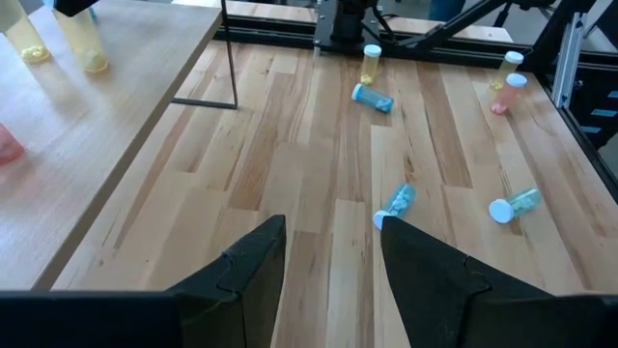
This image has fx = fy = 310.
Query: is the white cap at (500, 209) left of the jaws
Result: No
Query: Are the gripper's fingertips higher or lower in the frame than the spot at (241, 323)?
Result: Higher
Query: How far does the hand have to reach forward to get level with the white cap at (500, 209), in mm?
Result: 230 mm
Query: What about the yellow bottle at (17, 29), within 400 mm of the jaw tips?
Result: Yes
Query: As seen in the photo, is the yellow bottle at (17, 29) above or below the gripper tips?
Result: Above
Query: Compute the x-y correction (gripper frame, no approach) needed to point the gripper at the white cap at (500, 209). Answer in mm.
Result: Right: 209 mm, down: 103 mm
